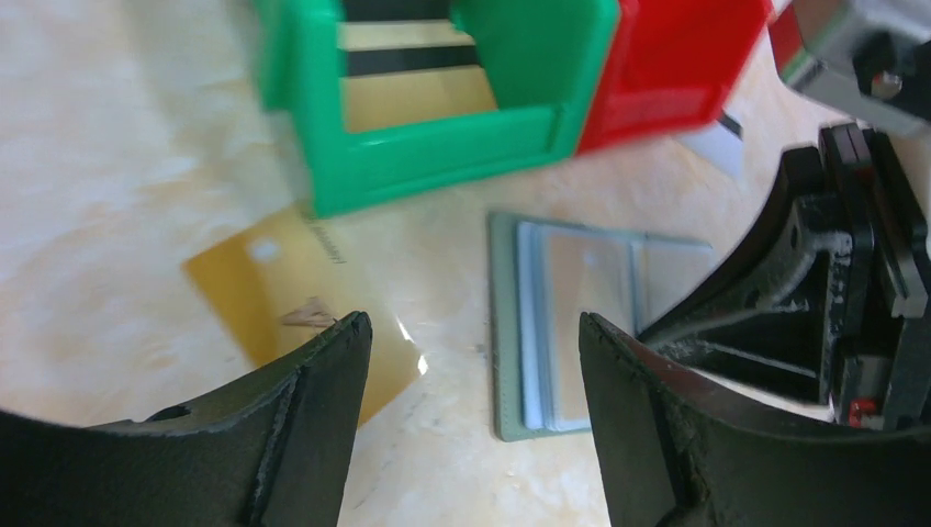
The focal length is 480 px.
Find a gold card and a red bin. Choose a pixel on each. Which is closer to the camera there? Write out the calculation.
Gold card: at (279, 282), depth ≈ 17.7 cm
Red bin: at (683, 43), depth ≈ 26.8 cm
Depths: 17.7 < 26.8
Closer: gold card
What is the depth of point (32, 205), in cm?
14.7
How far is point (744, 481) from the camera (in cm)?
5.9
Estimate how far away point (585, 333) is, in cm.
14.3
